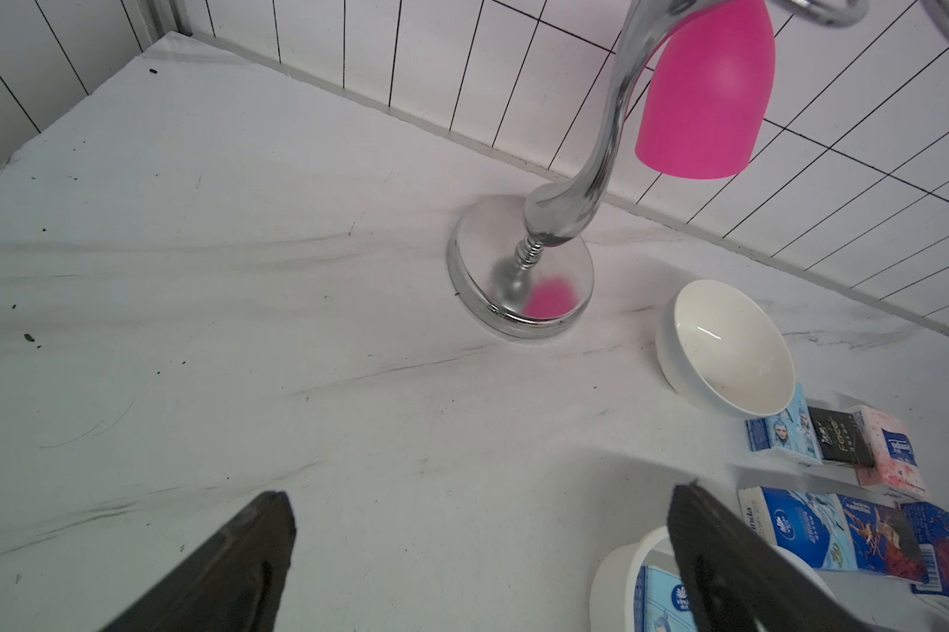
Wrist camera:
The side-to-side move that centers the gripper on the round white bowl at <720, 344> is 24.8cm right.
For the fingertips to be even with the round white bowl at <720, 344>, the arm must advance 25.8cm.
